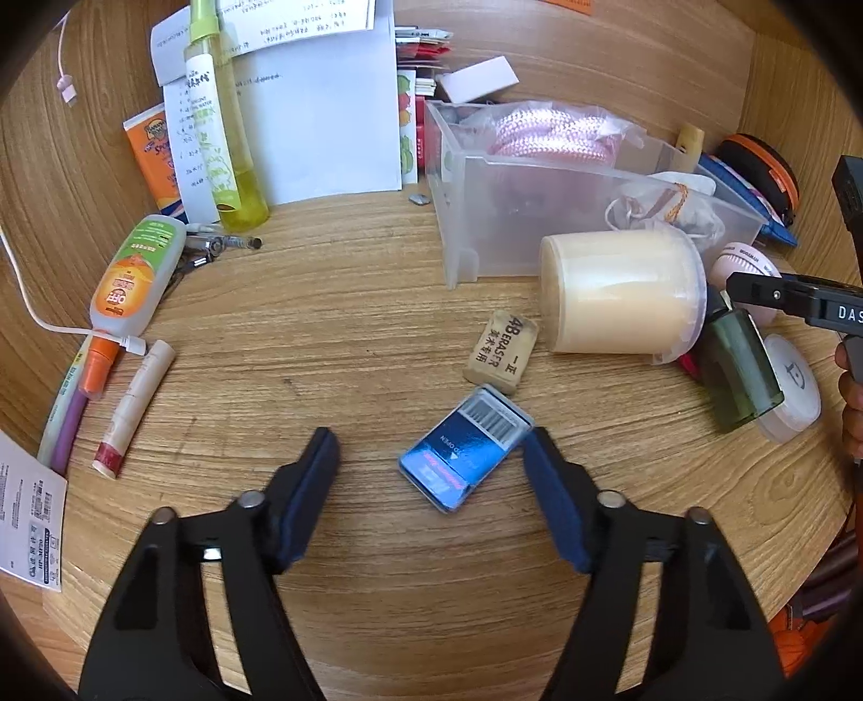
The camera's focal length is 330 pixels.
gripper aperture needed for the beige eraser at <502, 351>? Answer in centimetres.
2.4 cm
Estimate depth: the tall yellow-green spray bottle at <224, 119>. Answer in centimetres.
16.1 cm
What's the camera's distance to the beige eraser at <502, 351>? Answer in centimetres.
14.1 cm
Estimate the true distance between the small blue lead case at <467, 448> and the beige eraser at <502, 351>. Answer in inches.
1.8 in
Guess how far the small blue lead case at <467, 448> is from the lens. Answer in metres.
0.116 m
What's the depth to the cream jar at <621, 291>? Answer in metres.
0.112 m
